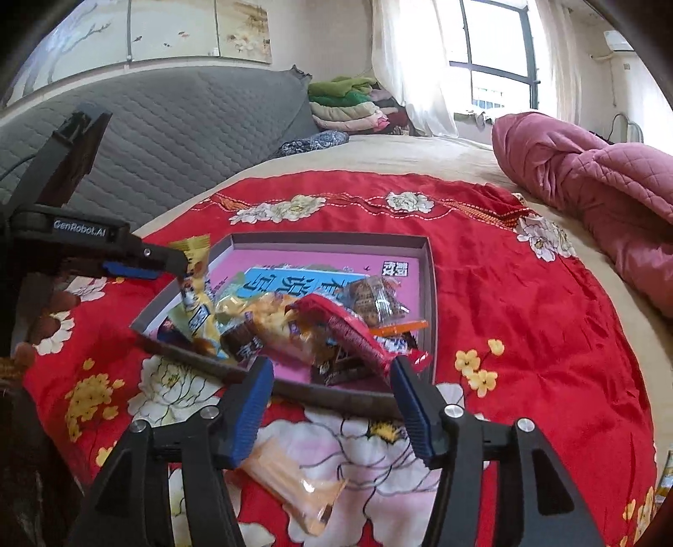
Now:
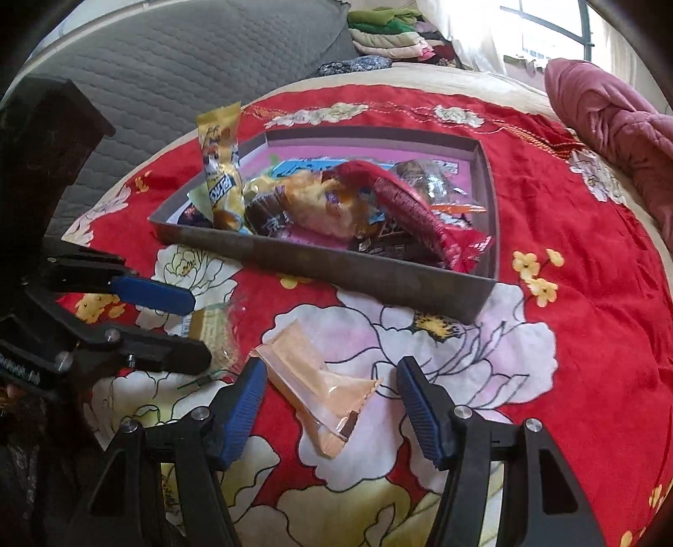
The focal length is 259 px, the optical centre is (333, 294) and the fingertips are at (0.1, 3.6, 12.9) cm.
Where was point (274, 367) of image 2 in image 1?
[261, 475]
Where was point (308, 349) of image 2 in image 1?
[287, 460]
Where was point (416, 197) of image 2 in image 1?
[363, 333]
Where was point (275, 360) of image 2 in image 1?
[262, 470]
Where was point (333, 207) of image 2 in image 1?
[295, 338]
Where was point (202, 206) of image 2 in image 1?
[180, 326]
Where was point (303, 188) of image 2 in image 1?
[268, 315]
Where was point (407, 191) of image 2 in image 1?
[356, 328]
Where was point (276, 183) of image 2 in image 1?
[245, 306]
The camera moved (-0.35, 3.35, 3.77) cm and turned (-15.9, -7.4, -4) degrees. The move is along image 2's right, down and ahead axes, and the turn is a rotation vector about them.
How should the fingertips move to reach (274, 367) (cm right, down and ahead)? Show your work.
Match in image 1: (261, 475)
Lens distortion: too large to triangulate
Estimated depth ≈ 11.5 cm
Right of the camera ≈ -2.7 cm
Down from the camera ≈ 3.4 cm
Offset = (right, down, depth) − fingertips = (-2.7, 3.4, 11.5) − (0.1, 3.6, 12.9) = (-2.8, -0.2, -1.4) cm
Between the fingers? maybe
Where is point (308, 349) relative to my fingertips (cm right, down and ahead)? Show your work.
Match in image 1: (287, 460)
Lens distortion: too large to triangulate
Estimated depth ≈ 13.0 cm
Right of the camera = (x − centre x) × depth ÷ focal length = (308 − 333) × 13.0 ÷ 259 = -1.3 cm
Down from the camera = (y − centre y) × depth ÷ focal length = (349 − 294) × 13.0 ÷ 259 = 2.8 cm
Offset = (right, down, depth) − fingertips = (-1.3, 2.8, 13.0) − (0.1, 3.6, 12.9) = (-1.4, -0.8, 0.1) cm
Between the fingers? yes
